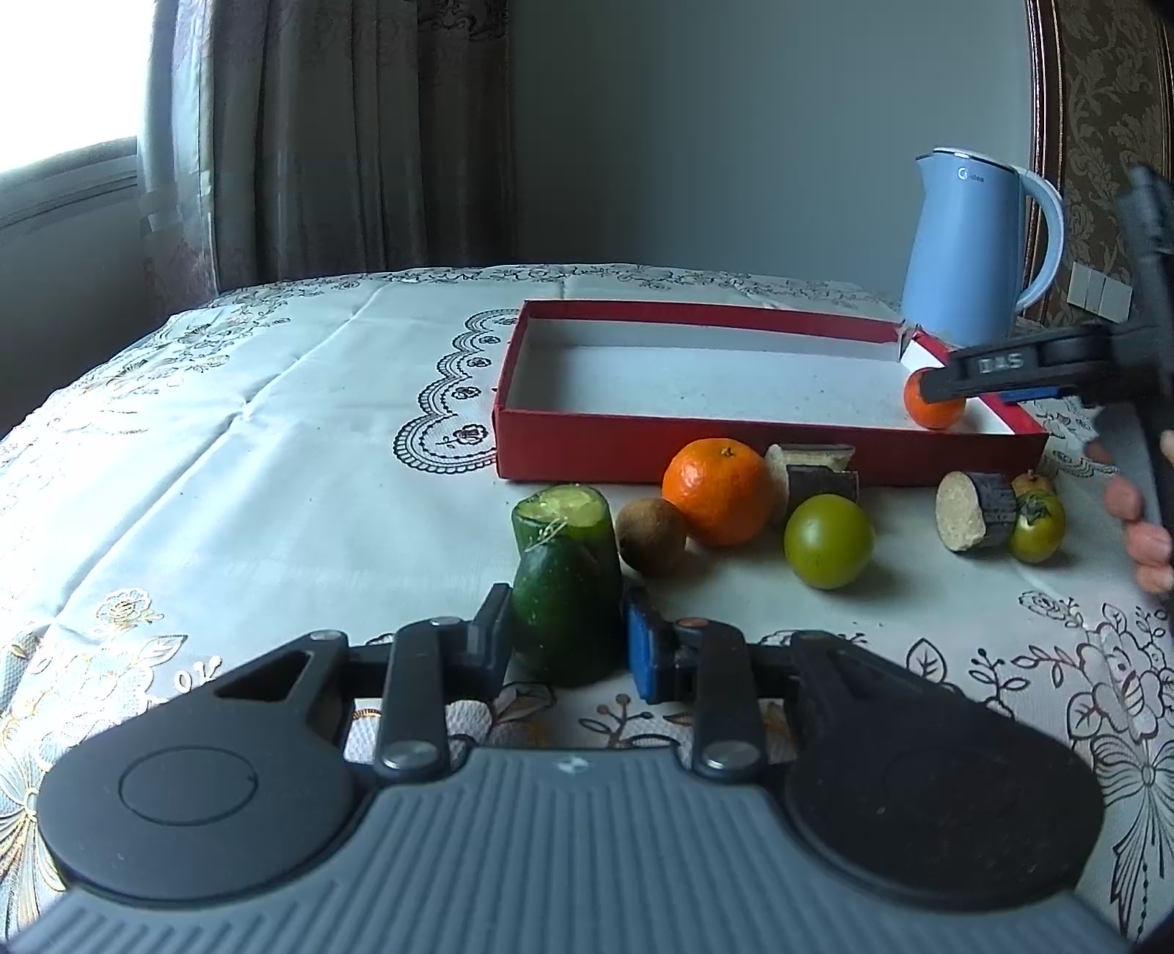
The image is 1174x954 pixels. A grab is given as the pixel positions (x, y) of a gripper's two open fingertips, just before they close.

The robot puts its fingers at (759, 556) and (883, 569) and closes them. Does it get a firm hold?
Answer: Yes

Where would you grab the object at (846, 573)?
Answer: [[732, 572], [896, 545]]

